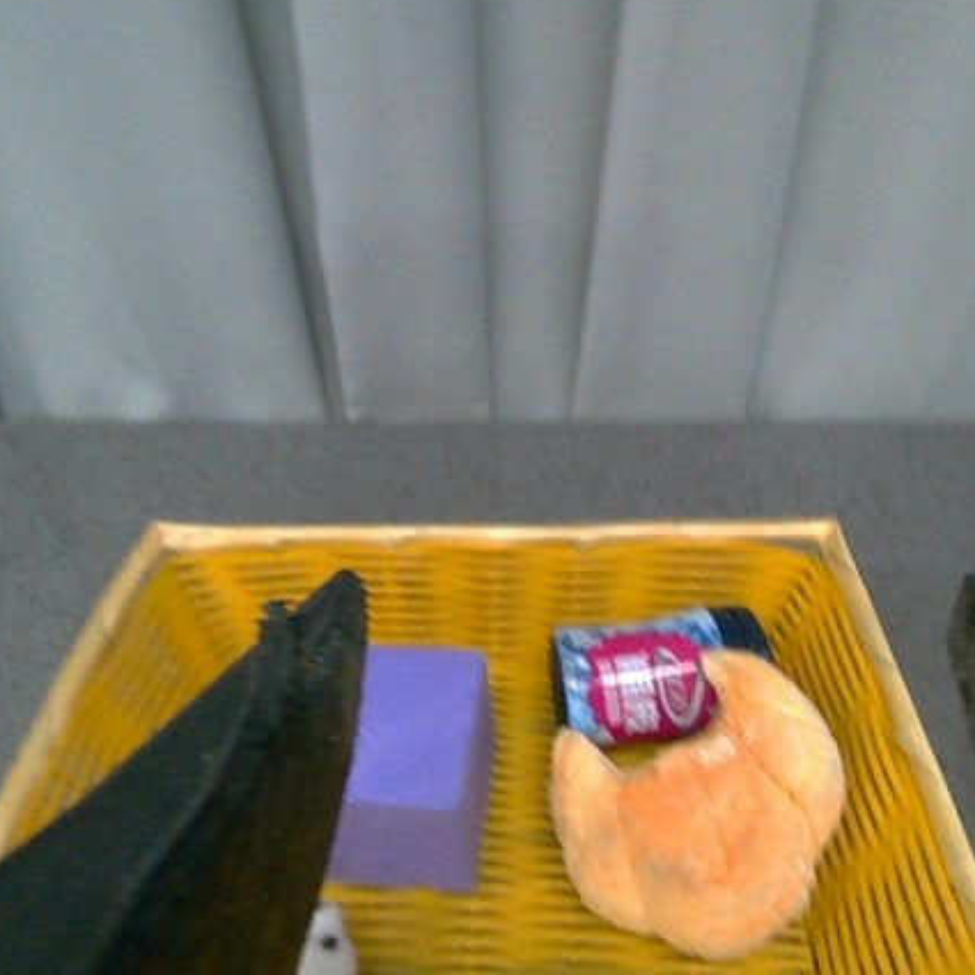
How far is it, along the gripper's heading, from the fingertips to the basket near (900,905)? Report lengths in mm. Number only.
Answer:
88
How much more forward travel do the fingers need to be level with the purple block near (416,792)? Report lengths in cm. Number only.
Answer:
10.4
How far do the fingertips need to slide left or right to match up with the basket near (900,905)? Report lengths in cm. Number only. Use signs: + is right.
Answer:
+9.2
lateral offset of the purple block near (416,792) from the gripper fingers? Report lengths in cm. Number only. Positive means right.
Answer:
-5.3
